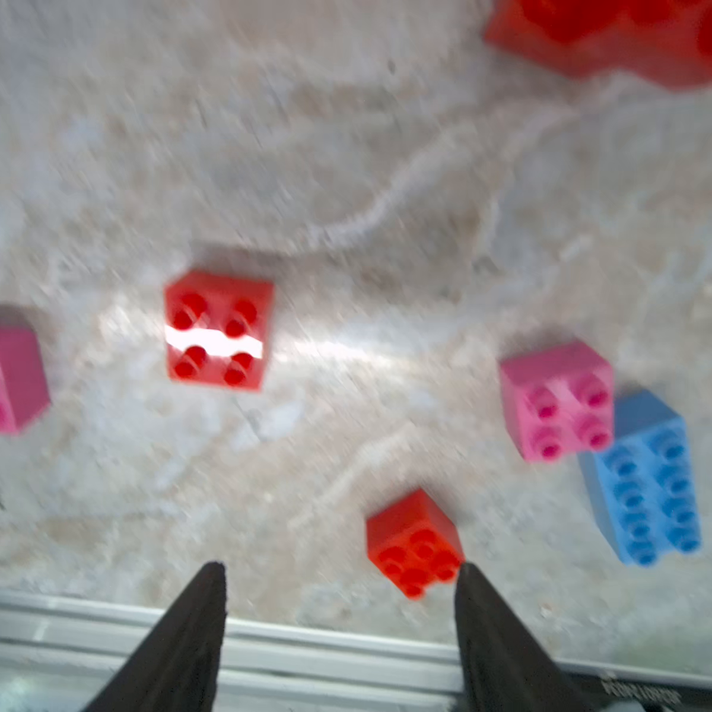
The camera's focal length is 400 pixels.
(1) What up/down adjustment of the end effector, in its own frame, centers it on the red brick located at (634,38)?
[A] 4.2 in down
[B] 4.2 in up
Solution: B
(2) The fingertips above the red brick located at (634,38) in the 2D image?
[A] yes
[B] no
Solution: B
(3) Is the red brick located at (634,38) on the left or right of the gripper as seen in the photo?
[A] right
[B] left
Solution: A
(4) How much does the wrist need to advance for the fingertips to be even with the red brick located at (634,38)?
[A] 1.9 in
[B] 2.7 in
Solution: A
